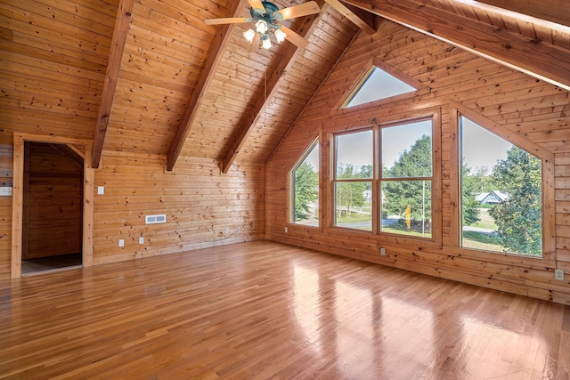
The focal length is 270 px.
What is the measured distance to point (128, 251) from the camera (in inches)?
204

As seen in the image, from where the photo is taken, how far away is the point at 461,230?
397 cm

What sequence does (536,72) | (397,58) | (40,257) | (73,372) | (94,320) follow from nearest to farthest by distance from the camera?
(73,372)
(536,72)
(94,320)
(397,58)
(40,257)

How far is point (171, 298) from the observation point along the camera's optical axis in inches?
130

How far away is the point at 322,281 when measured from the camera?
392 cm

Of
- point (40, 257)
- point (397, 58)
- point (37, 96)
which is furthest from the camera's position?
point (40, 257)

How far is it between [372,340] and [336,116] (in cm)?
425

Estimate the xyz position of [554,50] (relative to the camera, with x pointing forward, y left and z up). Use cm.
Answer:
(218, -216, 112)

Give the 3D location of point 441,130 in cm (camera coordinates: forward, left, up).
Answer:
(412, -237, 91)

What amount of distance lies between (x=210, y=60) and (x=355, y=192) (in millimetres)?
3448

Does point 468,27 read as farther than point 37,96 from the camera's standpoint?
No

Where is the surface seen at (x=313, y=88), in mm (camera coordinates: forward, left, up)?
(5832, -623, 2184)

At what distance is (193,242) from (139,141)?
2402mm

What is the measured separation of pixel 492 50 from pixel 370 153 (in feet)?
8.77

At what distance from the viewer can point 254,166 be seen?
717cm

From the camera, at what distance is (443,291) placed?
11.6 ft

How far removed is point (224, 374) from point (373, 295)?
2.12 meters

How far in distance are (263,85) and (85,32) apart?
2.73 metres

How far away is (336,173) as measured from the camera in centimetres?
571

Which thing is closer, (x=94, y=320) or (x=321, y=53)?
(x=94, y=320)

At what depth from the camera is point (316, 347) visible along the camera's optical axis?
7.45 ft

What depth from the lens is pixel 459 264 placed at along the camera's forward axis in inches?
154

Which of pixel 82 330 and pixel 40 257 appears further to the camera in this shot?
pixel 40 257
